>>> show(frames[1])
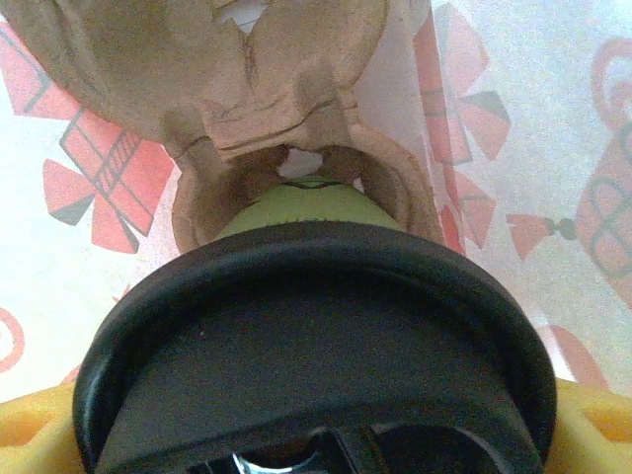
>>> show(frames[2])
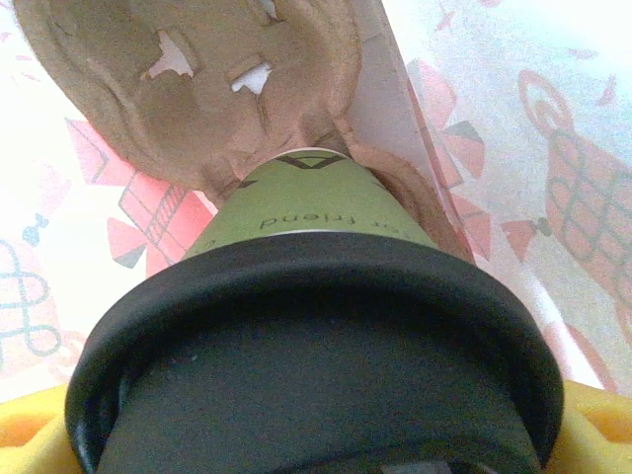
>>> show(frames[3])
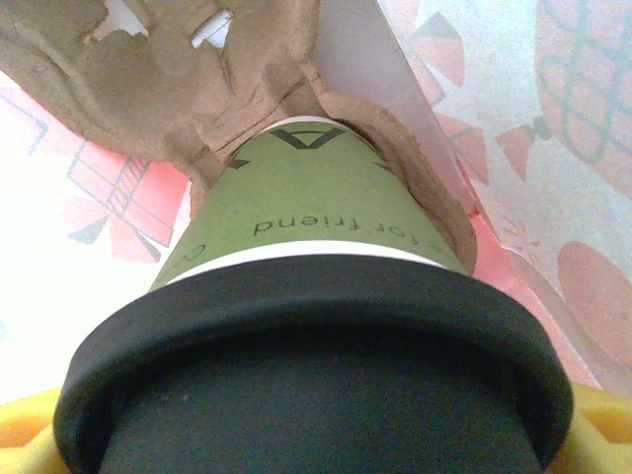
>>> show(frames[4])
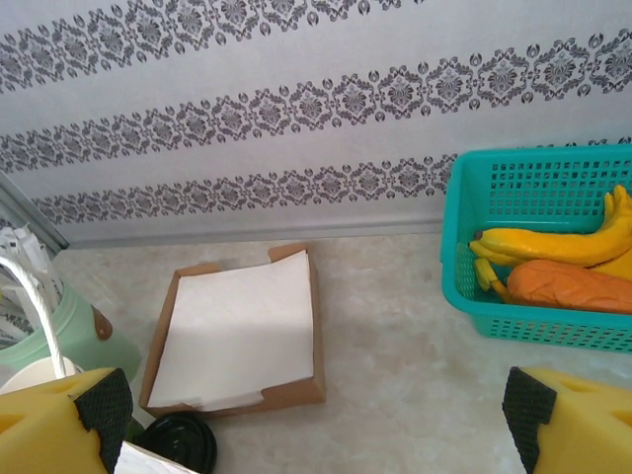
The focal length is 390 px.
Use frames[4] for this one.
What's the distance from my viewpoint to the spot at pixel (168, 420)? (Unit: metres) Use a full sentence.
The estimated depth of the spot at pixel (168, 420) from the camera is 0.430 m.

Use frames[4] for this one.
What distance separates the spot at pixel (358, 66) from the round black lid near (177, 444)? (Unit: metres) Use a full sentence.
The spot at pixel (358, 66) and the round black lid near (177, 444) sit about 0.487 m from each other.

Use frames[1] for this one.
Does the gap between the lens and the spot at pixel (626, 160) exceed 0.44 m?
no

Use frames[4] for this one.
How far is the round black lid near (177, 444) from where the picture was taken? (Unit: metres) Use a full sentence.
The picture puts the round black lid near (177, 444) at a depth of 0.421 m.

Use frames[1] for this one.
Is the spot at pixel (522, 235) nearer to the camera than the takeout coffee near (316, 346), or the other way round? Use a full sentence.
Comparing the takeout coffee near (316, 346) and the spot at pixel (522, 235), the smaller distance from the camera belongs to the takeout coffee near (316, 346).

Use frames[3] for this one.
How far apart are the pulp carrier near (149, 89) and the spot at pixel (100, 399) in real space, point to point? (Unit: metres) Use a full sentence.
The actual distance between the pulp carrier near (149, 89) and the spot at pixel (100, 399) is close to 0.140 m.

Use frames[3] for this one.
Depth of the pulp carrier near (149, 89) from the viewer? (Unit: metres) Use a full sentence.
From where the picture was taken, the pulp carrier near (149, 89) is about 0.162 m away.

